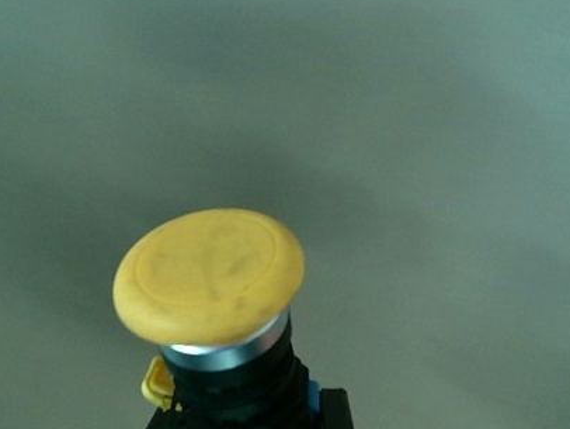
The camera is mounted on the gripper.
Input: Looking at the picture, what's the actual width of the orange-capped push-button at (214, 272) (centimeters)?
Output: 4.0 cm.
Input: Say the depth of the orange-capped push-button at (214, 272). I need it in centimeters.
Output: 11.4 cm.
